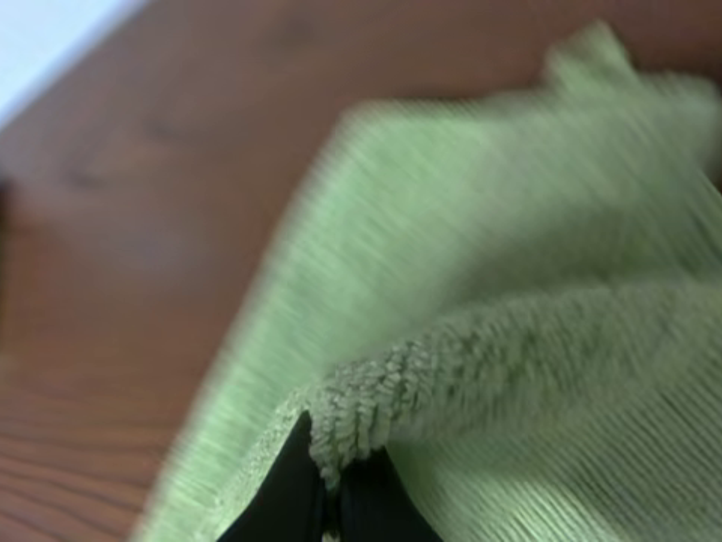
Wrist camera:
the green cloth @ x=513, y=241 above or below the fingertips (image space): above
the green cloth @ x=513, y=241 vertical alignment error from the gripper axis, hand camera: up 0.019 m
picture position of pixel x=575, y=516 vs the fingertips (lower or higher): lower
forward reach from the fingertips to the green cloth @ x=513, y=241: 0.063 m
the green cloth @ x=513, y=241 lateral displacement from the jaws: right 0.054 m
